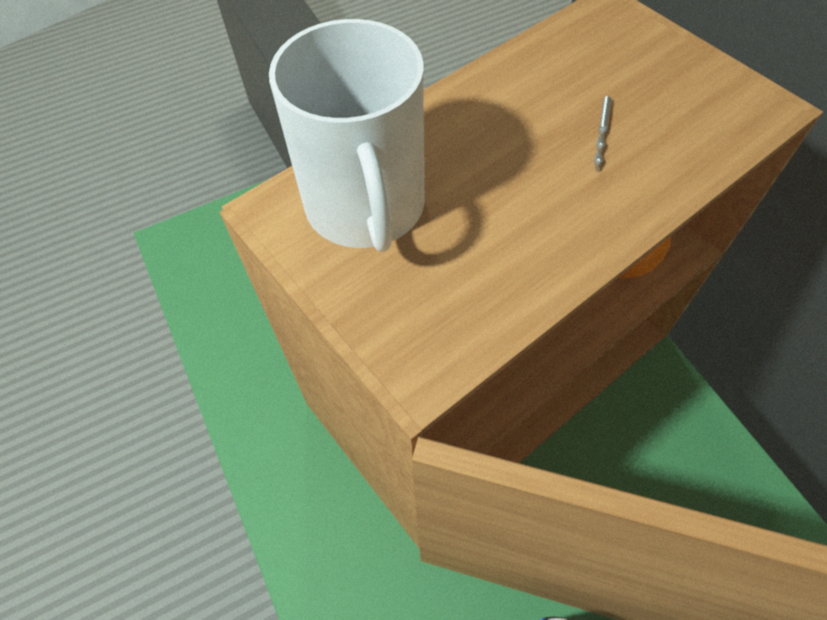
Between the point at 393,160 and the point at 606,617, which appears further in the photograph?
the point at 606,617

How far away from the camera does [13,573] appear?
1.367 metres

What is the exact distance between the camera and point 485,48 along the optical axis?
7.266 feet

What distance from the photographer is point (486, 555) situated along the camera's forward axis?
1.734 ft

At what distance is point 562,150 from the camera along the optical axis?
46.5 cm

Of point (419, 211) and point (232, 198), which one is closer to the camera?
point (419, 211)

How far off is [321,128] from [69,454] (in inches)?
57.79

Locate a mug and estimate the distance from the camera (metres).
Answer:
(337, 148), 0.344 metres

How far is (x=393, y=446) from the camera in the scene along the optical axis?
420 mm

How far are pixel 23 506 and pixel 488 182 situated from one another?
1475 millimetres

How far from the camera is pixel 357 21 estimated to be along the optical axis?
370mm

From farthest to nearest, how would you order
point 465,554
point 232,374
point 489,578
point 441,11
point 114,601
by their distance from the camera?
1. point 441,11
2. point 114,601
3. point 232,374
4. point 489,578
5. point 465,554

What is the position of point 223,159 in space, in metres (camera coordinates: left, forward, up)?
(0.600, 1.974, 0.475)

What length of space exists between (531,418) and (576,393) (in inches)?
2.51

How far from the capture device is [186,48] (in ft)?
7.392

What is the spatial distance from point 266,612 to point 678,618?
102.0cm

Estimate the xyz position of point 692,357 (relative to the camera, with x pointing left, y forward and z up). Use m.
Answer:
(-0.482, 1.082, -0.082)

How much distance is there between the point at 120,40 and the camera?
7.489 ft
